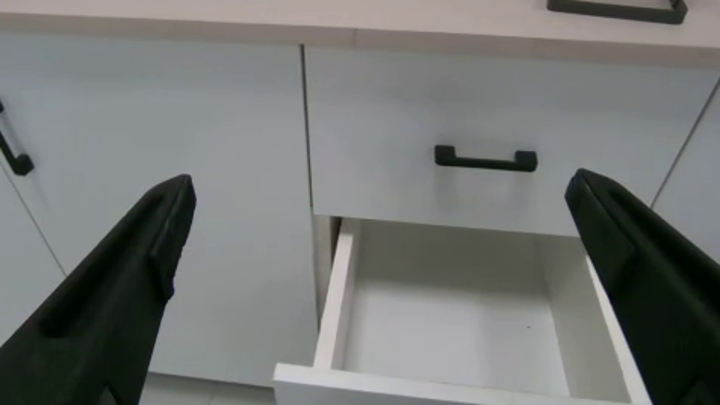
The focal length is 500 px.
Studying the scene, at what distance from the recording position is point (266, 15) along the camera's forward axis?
453 mm

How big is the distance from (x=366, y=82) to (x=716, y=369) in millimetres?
428

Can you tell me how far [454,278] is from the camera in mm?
751

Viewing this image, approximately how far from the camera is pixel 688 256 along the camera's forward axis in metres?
0.097

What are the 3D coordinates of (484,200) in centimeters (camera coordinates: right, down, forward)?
(13.9, -0.2, 56.0)

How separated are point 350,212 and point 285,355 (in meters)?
0.331

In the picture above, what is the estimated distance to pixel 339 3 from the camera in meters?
0.482

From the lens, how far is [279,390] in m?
0.440

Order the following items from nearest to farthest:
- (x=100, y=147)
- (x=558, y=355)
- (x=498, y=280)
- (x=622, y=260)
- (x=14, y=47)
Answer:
1. (x=622, y=260)
2. (x=14, y=47)
3. (x=100, y=147)
4. (x=558, y=355)
5. (x=498, y=280)

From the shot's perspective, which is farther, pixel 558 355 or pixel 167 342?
pixel 167 342

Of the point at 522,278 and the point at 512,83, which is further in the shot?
the point at 522,278

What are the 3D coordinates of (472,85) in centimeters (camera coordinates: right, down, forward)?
(10.5, -11.0, 47.3)

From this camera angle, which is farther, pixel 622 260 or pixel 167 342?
pixel 167 342

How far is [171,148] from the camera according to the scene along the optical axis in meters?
0.554

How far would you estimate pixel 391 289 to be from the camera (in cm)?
73.1

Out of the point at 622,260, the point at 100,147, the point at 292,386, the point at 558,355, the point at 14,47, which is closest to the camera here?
the point at 622,260

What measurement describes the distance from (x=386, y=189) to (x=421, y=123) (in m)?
0.093

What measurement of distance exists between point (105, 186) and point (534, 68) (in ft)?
1.653

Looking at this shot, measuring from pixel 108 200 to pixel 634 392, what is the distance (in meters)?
0.629

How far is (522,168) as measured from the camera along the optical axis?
0.506 m

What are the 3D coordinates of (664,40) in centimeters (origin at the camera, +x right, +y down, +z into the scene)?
(25.7, -13.7, 42.7)

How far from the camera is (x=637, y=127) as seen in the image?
0.488m

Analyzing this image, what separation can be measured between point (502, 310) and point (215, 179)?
0.436 meters
